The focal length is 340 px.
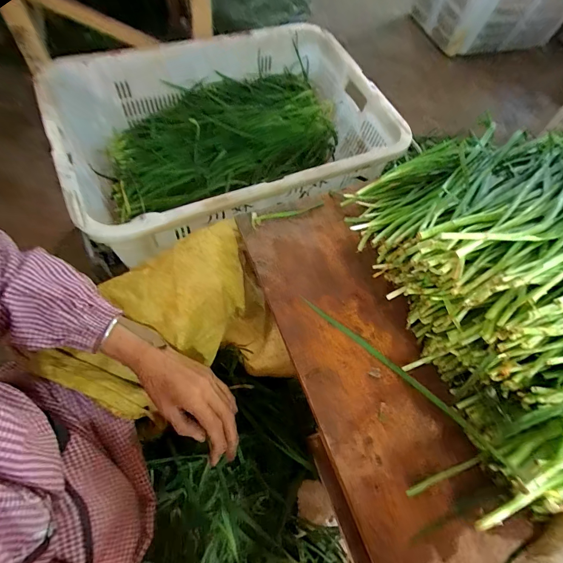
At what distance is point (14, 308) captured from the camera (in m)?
0.34

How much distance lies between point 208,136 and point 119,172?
0.813 ft

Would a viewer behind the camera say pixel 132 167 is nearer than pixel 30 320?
No

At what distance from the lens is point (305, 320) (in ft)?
1.37

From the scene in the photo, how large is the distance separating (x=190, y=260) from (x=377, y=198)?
280 millimetres

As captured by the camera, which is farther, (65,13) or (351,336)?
(65,13)

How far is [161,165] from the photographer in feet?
2.73

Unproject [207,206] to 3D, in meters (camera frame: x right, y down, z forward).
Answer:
(-0.129, -0.134, 0.596)

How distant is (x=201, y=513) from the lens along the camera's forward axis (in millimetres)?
543

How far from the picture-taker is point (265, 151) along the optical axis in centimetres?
88.7

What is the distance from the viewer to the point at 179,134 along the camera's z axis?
33.29 inches

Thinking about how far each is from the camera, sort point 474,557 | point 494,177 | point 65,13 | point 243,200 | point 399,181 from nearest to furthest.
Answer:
point 474,557, point 494,177, point 399,181, point 243,200, point 65,13

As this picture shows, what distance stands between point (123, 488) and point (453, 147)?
600 mm

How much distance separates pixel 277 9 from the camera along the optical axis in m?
1.44

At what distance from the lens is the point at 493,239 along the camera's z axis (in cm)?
30.0

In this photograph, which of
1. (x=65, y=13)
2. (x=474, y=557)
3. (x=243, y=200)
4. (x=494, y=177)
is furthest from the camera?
(x=65, y=13)

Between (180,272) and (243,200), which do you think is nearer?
(180,272)

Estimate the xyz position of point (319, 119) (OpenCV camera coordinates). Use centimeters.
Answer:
(10.3, -43.9, 91.0)

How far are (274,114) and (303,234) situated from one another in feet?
1.85

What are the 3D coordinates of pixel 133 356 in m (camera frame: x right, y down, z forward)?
(-0.166, 0.083, 0.386)

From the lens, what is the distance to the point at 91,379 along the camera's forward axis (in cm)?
40.1

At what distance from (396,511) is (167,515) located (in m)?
0.38

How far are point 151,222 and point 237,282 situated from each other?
7.69 inches
